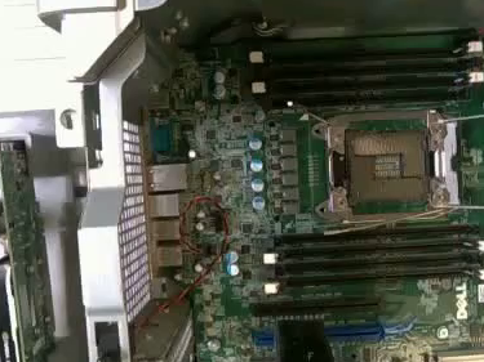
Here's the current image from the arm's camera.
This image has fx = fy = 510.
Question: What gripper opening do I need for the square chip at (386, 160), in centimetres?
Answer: 5.5

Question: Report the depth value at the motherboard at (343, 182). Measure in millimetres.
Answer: 356

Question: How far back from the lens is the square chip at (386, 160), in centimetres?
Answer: 35.7

